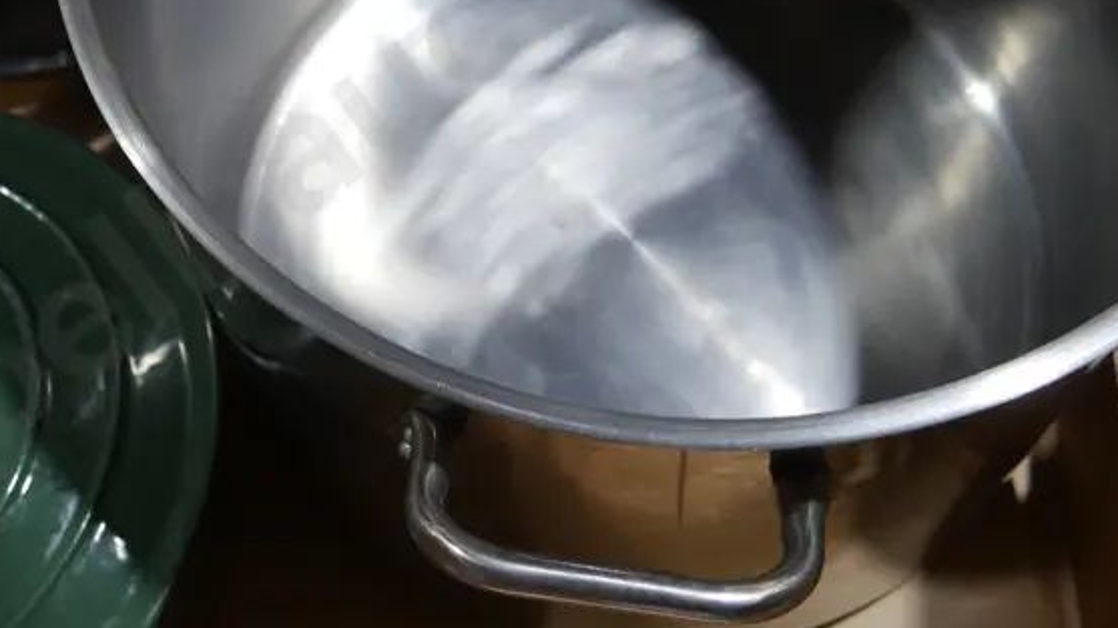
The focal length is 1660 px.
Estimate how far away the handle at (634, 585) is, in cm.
39.3
